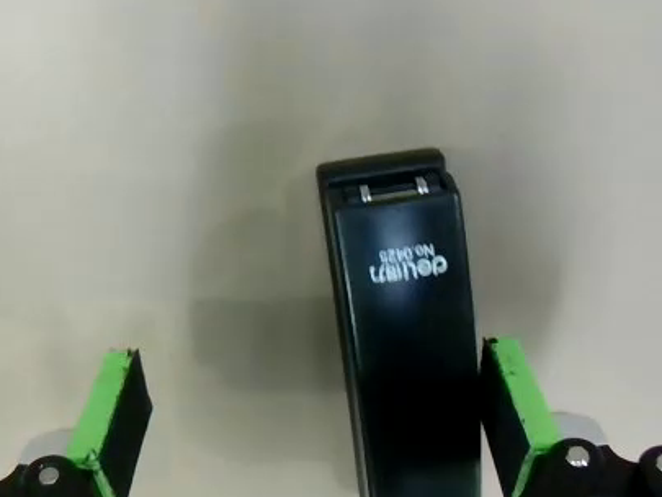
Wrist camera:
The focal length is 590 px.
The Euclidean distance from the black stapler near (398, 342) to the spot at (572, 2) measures 10 centimeters.
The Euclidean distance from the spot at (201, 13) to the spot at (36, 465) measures 11 centimeters.
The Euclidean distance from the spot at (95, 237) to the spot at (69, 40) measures 5 centimeters.
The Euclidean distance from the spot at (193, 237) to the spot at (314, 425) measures 7 centimeters.
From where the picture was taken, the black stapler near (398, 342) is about 13 centimeters away.
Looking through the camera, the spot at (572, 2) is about 14 centimeters away.
